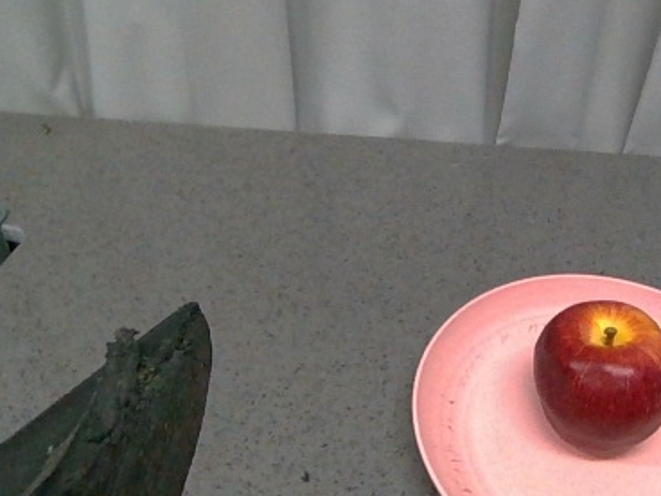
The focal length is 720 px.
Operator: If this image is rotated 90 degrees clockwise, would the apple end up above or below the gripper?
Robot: below
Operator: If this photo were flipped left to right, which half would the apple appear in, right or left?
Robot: left
